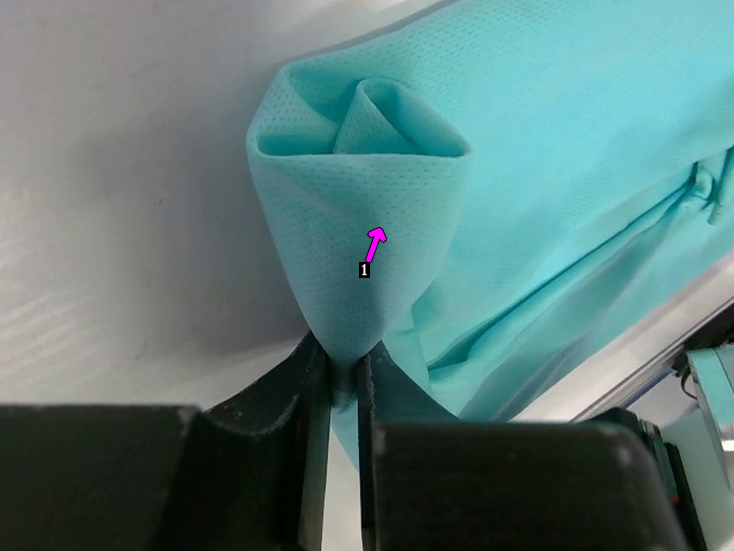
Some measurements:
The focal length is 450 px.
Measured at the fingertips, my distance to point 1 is 0.056 m.
